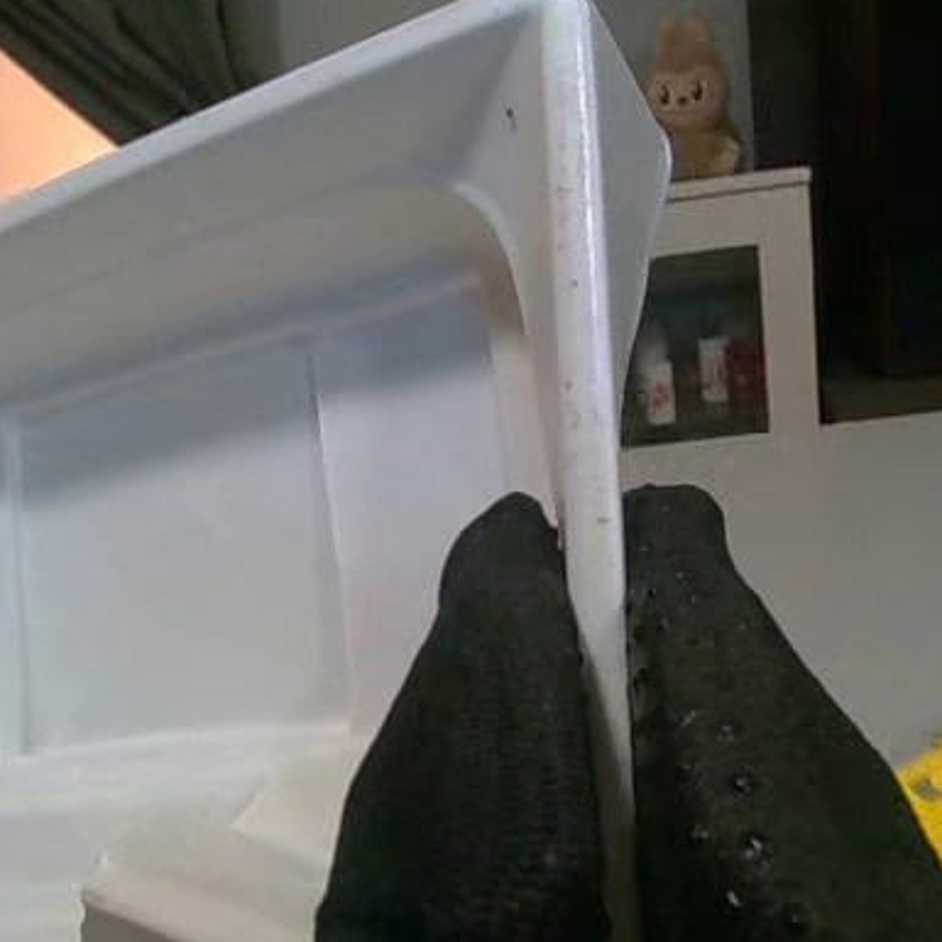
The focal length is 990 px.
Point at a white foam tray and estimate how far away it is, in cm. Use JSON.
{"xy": [103, 483], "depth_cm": 18.4}
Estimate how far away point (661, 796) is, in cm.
6.2
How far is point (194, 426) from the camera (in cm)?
17.3
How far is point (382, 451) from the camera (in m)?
0.152
